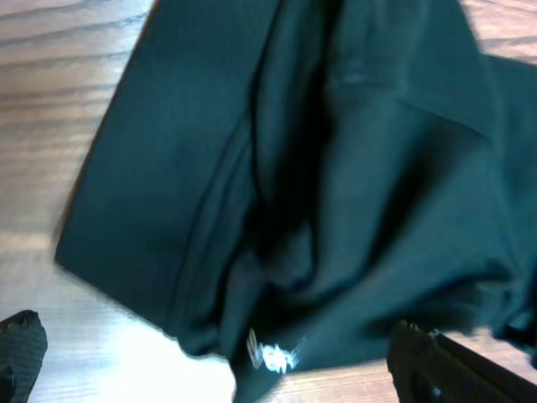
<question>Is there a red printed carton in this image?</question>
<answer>no</answer>
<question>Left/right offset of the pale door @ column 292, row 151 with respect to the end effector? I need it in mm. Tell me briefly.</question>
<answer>I can't answer that: there isn't a pale door in the photo.</answer>
